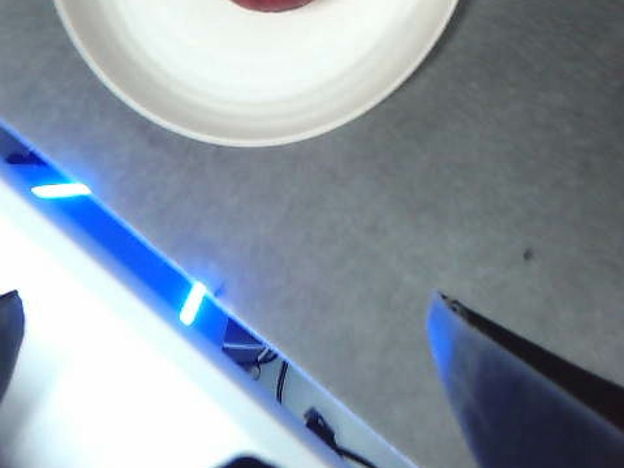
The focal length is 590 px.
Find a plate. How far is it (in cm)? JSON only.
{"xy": [224, 73], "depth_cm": 30.2}
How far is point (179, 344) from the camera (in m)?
0.338
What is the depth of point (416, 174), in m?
0.303
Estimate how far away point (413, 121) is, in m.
0.299
